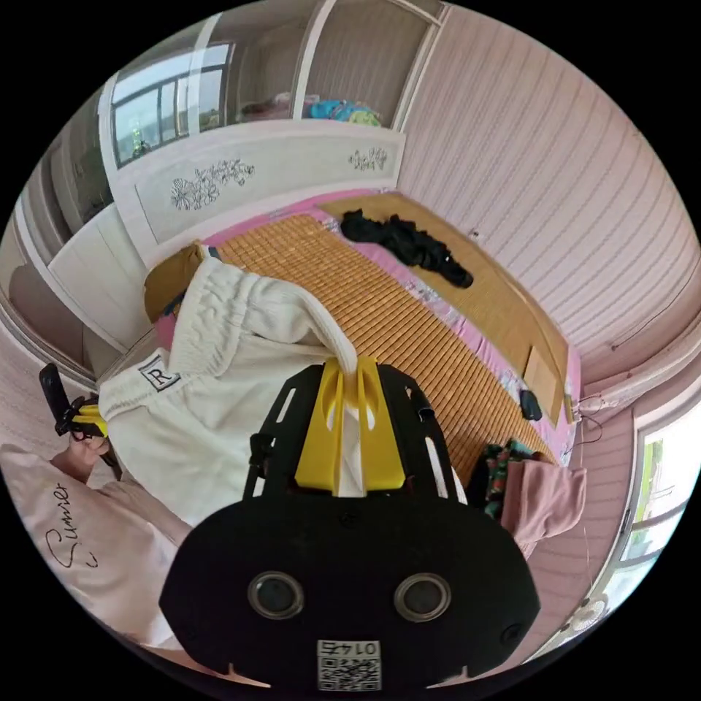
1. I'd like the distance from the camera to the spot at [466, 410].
31.9in
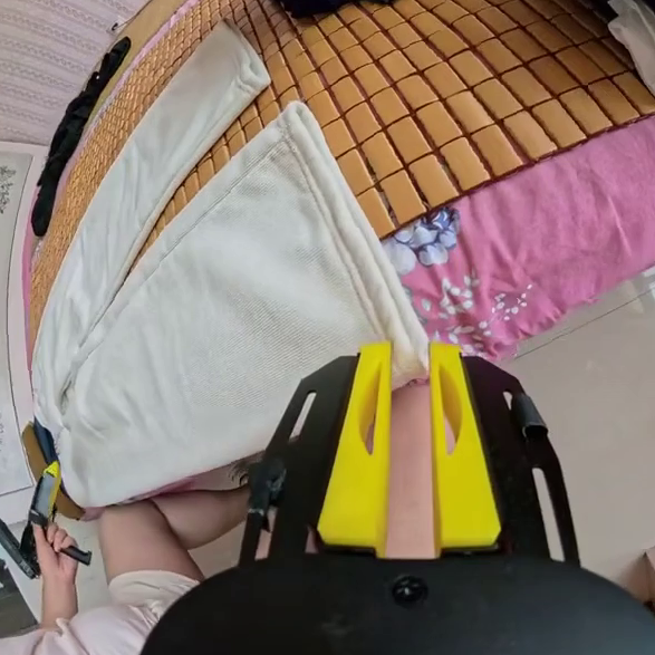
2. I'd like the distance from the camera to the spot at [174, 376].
15.7in
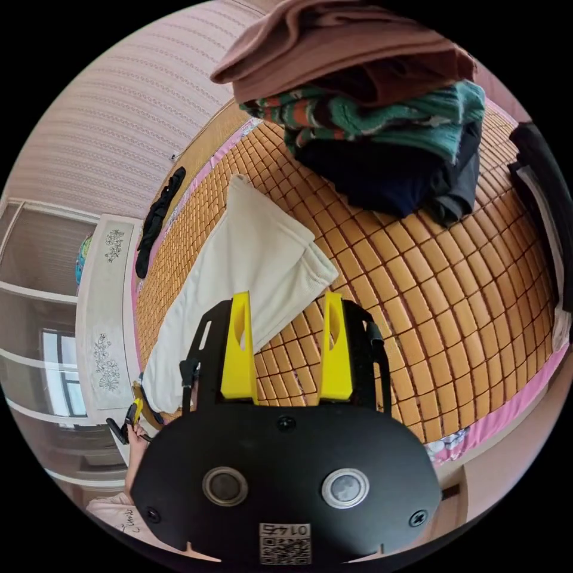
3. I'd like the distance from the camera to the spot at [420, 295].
7.5in
